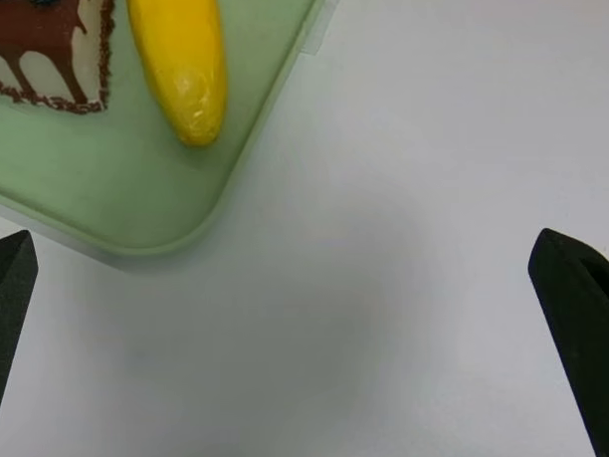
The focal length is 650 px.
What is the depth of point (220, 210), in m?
0.248
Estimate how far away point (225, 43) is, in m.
0.266
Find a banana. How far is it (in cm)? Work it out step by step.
Position in the image: (175, 27)
Edges: (135, 37), (221, 21)
Apparent size = √((221 − 135)² + (37 − 21)²) = 87 px
Real size ≈ 3.2 cm
Depth = focal length × real size ÷ apparent size = 650 × 3.2 ÷ 87 = 23.9 cm
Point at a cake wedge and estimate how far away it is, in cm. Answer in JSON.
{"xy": [21, 16], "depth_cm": 22.5}
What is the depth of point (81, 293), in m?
0.250
